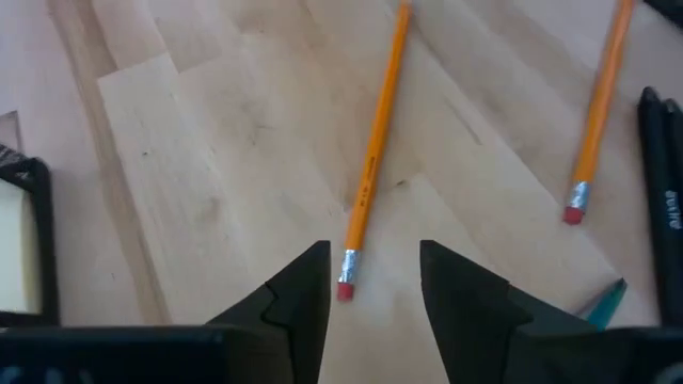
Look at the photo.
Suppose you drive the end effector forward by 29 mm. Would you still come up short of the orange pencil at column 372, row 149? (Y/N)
Y
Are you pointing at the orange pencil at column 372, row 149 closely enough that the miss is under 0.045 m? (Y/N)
Y
